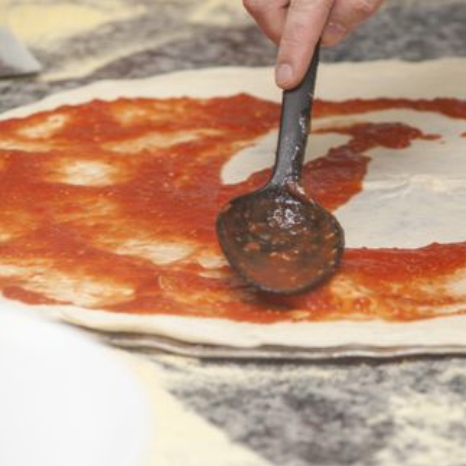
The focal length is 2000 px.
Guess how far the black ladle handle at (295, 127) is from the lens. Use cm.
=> It's roughly 108.2 centimeters from the lens.
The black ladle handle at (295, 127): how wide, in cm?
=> About 1.7 centimeters across.
